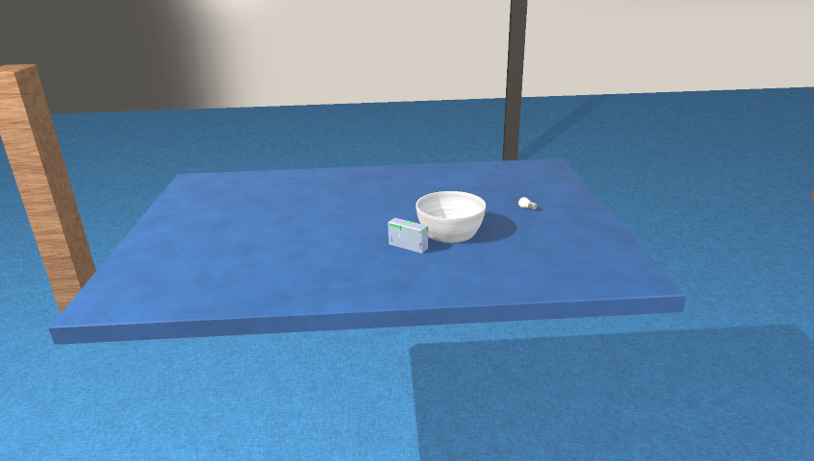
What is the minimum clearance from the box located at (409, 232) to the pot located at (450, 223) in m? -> roughly 0.016 m
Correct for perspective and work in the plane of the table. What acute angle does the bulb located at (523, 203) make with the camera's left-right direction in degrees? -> roughly 48°
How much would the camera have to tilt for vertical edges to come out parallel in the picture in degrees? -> roughly 26°
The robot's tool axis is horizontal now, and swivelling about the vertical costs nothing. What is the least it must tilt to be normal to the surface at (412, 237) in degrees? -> roughly 0°
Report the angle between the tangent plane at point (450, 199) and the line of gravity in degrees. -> roughly 11°
